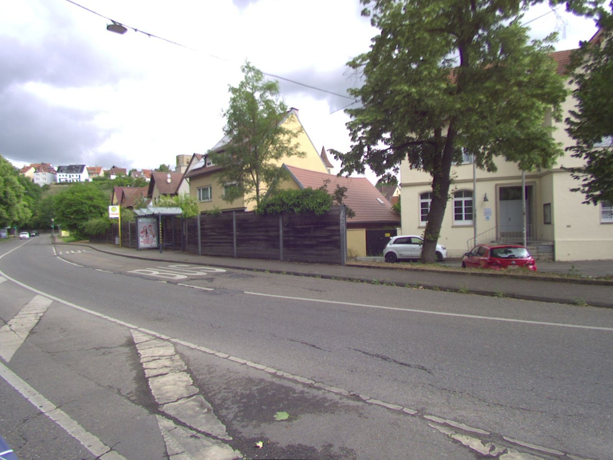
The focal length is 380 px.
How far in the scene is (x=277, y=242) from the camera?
611 inches

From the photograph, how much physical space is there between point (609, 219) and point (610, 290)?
15.3 meters

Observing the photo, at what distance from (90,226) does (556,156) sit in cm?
4372

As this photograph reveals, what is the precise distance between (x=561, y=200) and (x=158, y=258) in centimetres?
2083

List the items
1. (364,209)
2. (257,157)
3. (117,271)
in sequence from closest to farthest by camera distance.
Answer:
(117,271) → (257,157) → (364,209)

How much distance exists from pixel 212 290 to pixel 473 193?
1935 centimetres

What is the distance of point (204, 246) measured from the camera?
18955 millimetres

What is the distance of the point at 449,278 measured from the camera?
10.2 meters

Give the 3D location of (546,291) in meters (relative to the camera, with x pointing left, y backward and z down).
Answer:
(-4.81, -8.12, 1.21)

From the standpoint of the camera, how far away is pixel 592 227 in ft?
66.4

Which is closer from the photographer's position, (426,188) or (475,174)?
(475,174)

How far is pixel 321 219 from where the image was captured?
13995mm

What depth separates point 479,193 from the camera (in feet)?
78.8

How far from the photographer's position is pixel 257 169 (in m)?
17.0

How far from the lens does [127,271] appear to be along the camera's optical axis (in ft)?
49.3

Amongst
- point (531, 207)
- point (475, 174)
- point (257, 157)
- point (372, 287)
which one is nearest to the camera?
point (372, 287)

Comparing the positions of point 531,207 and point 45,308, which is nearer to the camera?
point 45,308

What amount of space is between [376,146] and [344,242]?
4619mm

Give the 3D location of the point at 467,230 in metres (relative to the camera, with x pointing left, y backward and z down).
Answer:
(-9.82, -24.26, 0.06)

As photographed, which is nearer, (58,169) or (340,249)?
(340,249)

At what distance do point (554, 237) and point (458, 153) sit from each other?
9.90 meters

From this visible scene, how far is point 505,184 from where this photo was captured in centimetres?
2346

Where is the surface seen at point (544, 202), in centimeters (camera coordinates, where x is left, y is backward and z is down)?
(-1329, -2253, -147)
